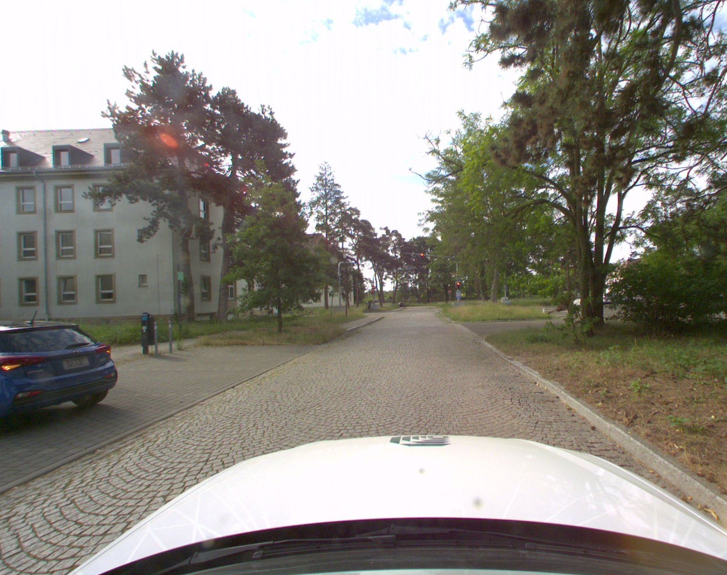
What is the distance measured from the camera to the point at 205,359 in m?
11.9

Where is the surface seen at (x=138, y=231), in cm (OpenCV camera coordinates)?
(-1516, -376, 2757)

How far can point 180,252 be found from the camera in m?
30.9

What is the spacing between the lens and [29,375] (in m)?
5.64

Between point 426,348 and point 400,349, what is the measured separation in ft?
2.94

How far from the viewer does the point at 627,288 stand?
10.5 m

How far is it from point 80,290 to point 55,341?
29837 mm

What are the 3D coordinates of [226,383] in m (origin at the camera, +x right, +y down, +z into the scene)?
(-2.87, 2.05, 8.23)

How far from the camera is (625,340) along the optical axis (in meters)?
8.95

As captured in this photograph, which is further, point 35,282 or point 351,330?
point 35,282

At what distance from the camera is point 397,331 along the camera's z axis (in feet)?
58.0

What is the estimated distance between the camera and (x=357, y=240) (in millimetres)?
61160

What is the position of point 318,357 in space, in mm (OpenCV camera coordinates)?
(-1236, 2032, 10773)

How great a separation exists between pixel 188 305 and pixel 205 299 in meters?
7.17

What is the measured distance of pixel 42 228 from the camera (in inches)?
1246

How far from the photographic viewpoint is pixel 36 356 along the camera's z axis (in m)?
5.80

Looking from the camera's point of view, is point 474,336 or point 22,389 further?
point 474,336

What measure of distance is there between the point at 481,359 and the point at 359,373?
342 centimetres

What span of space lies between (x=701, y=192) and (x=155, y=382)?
13255 mm

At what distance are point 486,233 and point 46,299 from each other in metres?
33.6

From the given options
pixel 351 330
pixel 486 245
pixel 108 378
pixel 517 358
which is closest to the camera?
pixel 108 378

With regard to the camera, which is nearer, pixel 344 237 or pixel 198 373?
pixel 198 373

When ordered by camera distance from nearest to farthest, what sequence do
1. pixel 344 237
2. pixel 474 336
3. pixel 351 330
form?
pixel 474 336 → pixel 351 330 → pixel 344 237
